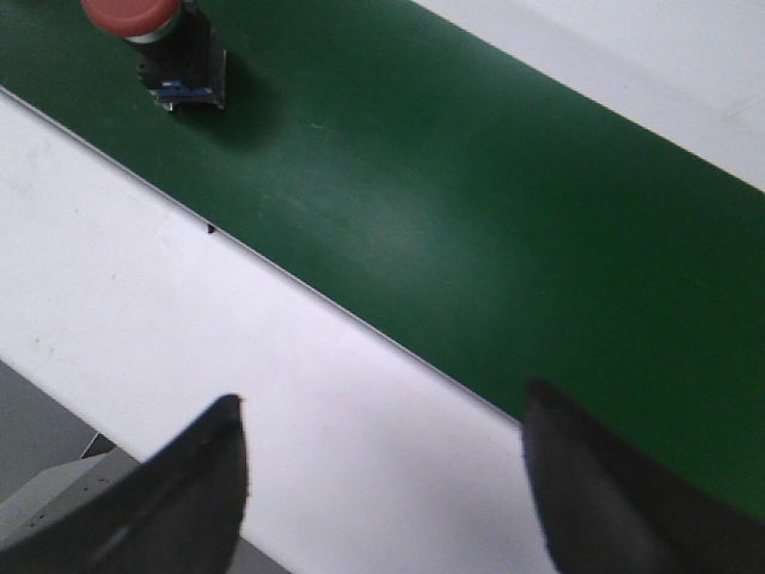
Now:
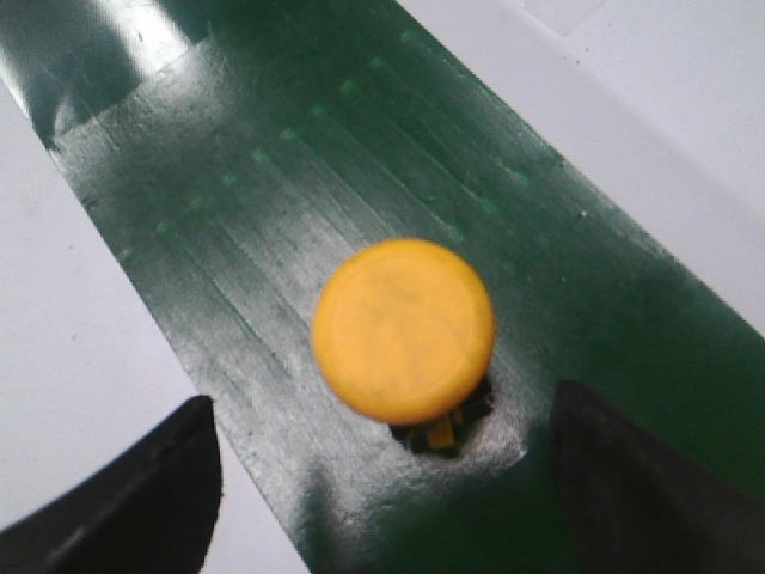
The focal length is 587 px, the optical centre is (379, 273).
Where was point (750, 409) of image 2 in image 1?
[610, 155]
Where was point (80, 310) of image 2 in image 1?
[109, 258]
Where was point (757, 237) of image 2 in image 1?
[591, 55]
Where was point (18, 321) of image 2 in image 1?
[57, 283]
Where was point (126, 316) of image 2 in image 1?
[150, 251]
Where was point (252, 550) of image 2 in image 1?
[318, 375]
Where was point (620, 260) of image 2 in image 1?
[513, 87]
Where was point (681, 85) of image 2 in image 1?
out of view
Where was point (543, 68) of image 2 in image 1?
out of view
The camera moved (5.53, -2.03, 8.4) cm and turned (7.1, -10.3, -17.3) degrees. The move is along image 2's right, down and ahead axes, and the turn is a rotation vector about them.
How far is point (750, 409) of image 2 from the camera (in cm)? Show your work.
Same point in image 1: (610, 155)
Lens distortion: small
Corrected for the turn = (610, 155) rotated by (-7.1, 10.3, 17.3) degrees = (755, 317)
Parallax in y = 317 - 409 = -92 px
Pixels from centre = 317 - 273 = 44 px
Depth = (focal length * move down - pixels from centre * move ahead) / parallax = (587 * (-2.03) - 44 * 8.4) / (-92) = (-1191.61 - 369.6) / (-92) = -1561.21 / (-92) = 17.0 cm
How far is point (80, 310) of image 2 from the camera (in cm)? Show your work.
Same point in image 1: (109, 258)
Lens distortion: small
Corrected for the turn = (109, 258) rotated by (-7.1, 10.3, 17.3) degrees = (232, 269)
Parallax in x = 232 - 80 = 152 px
Pixels from centre = 232 - 379 = -147 px
Depth = (focal length * move right - pixels from centre * move ahead) / parallax = (587 * 5.53 - (-147) * 8.4) / 152 = (3246.11 - (-1234.8)) / 152 = 4480.91 / 152 = 29.5 cm
